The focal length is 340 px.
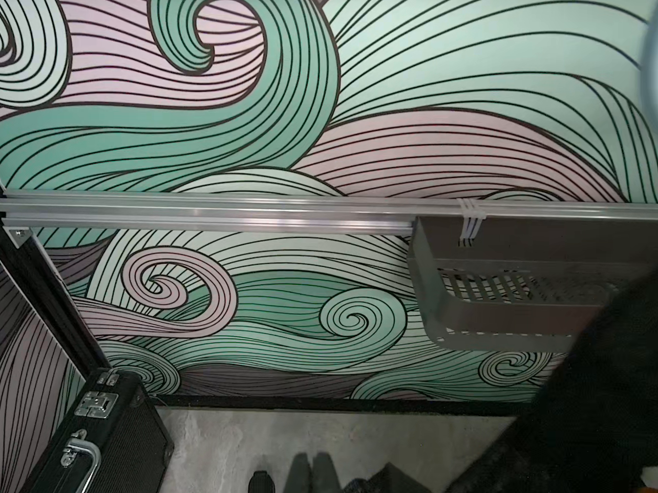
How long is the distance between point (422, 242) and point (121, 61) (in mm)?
335

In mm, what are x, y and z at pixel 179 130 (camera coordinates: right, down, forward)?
(-158, -114, 364)

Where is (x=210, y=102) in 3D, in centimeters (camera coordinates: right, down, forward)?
(-12.0, -13.5, 35.1)

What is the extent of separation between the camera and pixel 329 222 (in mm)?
403

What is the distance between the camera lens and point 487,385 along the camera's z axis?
64.9 cm

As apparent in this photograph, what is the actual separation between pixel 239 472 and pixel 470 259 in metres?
0.463

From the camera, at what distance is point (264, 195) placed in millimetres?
409

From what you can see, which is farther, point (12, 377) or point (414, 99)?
point (12, 377)

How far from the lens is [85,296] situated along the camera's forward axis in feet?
1.623

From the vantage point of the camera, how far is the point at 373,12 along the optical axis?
12.38 inches

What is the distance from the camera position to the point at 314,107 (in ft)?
1.172

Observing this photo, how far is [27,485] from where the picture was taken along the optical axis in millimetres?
315

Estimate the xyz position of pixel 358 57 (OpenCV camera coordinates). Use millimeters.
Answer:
(27, -164, 334)

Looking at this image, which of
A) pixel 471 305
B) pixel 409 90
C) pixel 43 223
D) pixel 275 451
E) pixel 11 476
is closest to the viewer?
pixel 471 305

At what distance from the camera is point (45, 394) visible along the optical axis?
473 mm

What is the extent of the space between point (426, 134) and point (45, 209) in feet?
1.421

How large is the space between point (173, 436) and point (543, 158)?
0.661 m

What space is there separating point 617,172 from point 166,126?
0.498 metres

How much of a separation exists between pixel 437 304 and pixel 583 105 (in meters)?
0.242

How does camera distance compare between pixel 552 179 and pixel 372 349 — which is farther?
pixel 372 349

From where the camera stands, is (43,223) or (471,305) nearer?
(471,305)

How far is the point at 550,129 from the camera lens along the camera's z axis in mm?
378

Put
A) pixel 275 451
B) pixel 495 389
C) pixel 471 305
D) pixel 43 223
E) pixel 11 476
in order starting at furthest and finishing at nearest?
pixel 495 389
pixel 275 451
pixel 11 476
pixel 43 223
pixel 471 305
